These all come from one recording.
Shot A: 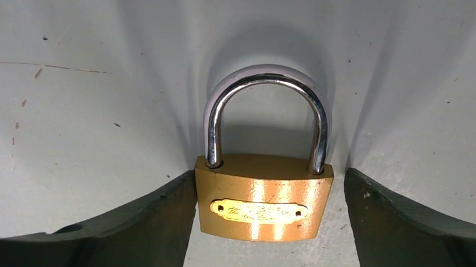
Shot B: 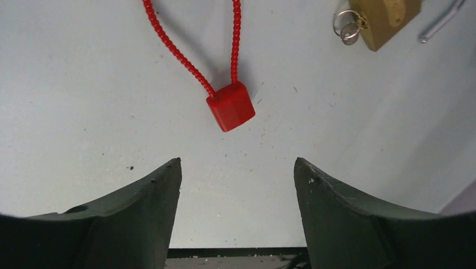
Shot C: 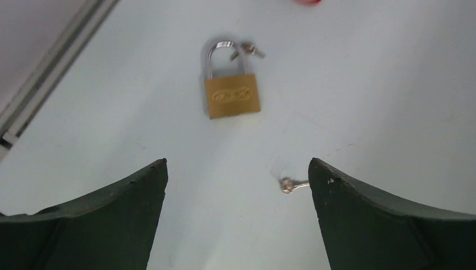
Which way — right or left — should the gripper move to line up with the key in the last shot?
right
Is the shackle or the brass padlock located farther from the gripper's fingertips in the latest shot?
shackle
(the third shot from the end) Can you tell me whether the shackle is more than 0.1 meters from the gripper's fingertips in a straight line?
no
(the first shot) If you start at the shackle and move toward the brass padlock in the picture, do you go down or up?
down
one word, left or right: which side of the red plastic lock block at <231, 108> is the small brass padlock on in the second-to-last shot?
right
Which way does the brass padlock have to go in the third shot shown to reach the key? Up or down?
up
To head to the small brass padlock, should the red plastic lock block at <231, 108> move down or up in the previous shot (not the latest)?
up
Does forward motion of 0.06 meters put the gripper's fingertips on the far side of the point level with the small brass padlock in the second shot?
no
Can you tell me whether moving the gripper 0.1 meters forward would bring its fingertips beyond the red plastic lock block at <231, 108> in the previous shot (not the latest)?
yes
